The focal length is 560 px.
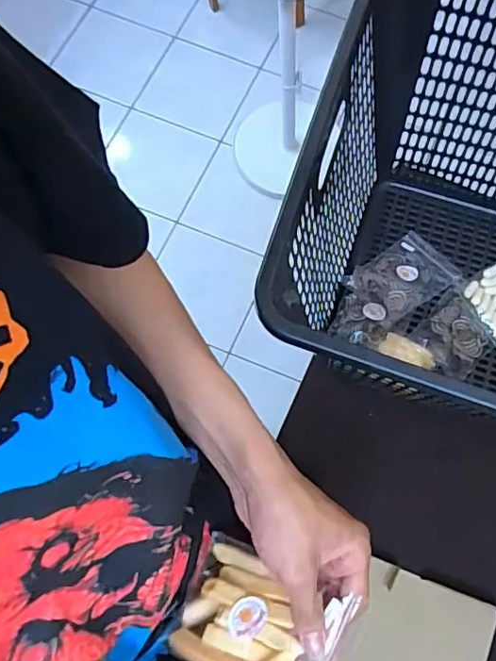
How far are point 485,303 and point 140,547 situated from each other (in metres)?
0.549

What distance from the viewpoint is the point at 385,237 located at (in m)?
0.765

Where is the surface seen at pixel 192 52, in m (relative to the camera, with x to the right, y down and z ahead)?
(-0.166, -0.941, 1.974)

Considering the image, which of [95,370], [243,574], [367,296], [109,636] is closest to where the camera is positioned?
[95,370]

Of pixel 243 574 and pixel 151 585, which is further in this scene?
pixel 243 574

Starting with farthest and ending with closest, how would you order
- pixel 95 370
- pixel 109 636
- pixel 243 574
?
pixel 243 574, pixel 109 636, pixel 95 370

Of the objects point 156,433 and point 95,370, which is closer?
point 95,370

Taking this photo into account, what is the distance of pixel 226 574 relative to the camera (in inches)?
17.05

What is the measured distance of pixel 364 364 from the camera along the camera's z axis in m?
0.414

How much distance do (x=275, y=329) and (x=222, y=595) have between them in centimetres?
20.3

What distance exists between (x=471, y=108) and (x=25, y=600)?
2.204 feet

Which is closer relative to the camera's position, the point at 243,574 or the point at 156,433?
the point at 156,433

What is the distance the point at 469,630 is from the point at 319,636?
0.319 meters

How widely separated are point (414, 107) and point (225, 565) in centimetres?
57.4

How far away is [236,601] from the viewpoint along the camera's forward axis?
0.409m

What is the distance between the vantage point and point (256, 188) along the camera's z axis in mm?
1732

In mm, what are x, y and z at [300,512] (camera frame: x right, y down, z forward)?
(37, 120, 359)

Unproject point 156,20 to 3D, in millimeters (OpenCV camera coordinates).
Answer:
(-288, -1044, 1985)

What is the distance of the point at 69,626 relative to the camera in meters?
0.350

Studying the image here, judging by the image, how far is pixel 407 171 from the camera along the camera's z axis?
799 mm

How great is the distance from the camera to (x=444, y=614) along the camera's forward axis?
600mm

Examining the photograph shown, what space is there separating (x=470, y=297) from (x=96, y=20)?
1.859m

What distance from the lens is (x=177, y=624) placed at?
427mm
